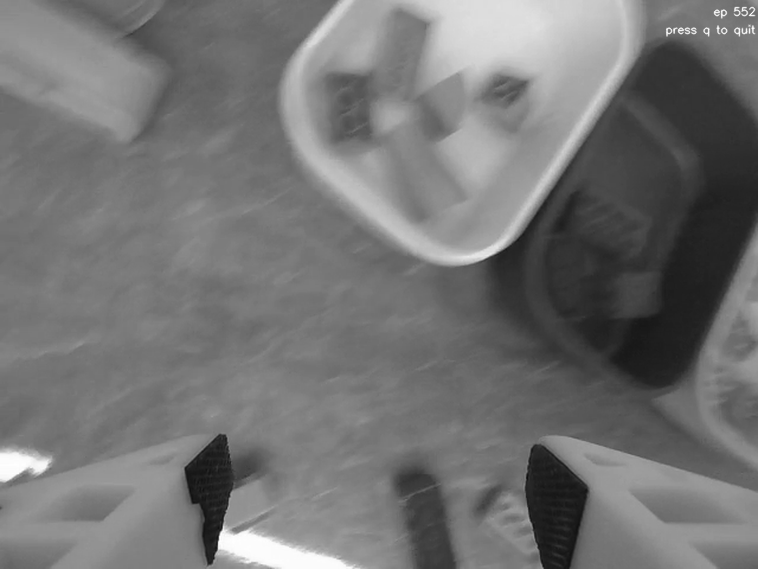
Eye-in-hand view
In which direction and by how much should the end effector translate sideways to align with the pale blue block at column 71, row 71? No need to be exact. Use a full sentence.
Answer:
Taken left-right from the claw, the pale blue block at column 71, row 71 is located 15 cm left.
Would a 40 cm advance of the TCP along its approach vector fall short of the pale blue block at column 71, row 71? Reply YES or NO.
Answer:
NO
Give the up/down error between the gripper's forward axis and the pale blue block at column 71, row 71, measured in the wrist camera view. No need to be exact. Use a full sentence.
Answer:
In the gripper's frame, the pale blue block at column 71, row 71 sits relative to its pointing line, up or down, at 7 cm up.
